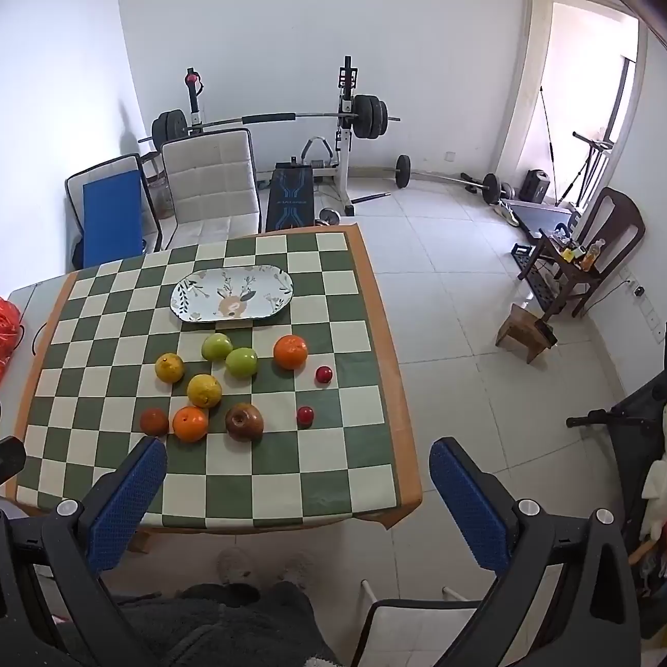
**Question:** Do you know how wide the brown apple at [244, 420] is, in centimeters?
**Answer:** About 6.2 centimeters.

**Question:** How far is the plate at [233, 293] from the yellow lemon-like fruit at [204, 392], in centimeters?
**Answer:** About 26.4 centimeters.

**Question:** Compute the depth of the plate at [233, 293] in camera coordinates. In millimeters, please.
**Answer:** About 692 millimeters.

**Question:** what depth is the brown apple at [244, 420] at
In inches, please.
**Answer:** About 19.3 inches.

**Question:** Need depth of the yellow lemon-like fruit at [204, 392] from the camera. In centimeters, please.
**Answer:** About 51.9 centimeters.

